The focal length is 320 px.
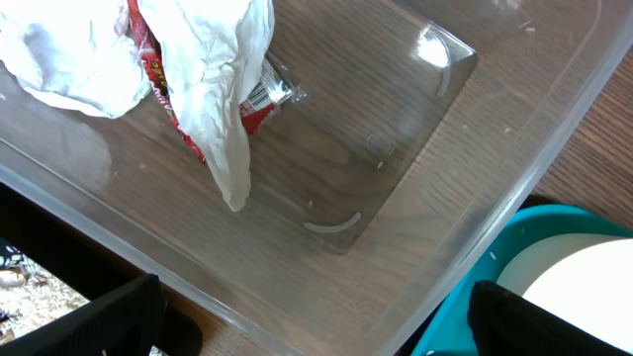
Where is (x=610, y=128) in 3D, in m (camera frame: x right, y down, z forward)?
(0.182, -0.032, 0.198)

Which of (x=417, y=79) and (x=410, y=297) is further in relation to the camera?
(x=410, y=297)

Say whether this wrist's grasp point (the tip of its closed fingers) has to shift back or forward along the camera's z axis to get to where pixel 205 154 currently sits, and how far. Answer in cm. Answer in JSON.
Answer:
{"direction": "forward", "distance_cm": 6.5}

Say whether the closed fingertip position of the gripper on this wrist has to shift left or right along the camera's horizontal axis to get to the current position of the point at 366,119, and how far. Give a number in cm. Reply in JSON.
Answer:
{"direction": "right", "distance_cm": 3.2}

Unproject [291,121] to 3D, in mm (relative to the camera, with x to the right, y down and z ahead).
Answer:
(-17, -37, 208)

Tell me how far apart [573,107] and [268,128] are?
7.53 inches

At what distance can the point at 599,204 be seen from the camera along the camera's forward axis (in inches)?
8.06

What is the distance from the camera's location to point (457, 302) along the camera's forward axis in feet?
0.68

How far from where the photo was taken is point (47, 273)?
226mm

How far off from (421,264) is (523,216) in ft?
0.23

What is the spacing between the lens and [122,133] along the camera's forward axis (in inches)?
8.50

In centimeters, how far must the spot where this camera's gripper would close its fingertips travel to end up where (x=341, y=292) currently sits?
13.9

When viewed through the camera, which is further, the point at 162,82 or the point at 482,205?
the point at 482,205

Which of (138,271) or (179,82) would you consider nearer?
(179,82)

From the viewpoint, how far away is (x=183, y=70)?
0.16m

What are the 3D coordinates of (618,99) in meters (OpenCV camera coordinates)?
(0.184, -0.049, 0.195)

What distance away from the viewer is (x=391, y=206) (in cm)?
21.4

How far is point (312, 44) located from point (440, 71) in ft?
0.27

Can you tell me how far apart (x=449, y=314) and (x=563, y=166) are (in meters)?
0.12

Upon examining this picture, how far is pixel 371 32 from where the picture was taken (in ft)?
0.64

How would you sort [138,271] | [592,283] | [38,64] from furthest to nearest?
1. [138,271]
2. [38,64]
3. [592,283]

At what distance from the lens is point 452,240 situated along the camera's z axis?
0.705 feet

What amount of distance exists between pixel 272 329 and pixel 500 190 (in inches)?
7.32

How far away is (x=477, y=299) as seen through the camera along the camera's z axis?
0.09 meters

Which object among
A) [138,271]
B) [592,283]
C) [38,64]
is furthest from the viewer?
[138,271]

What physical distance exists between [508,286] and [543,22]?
15.8 centimetres

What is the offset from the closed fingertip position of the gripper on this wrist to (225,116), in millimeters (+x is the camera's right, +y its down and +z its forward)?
(-46, -65, 66)
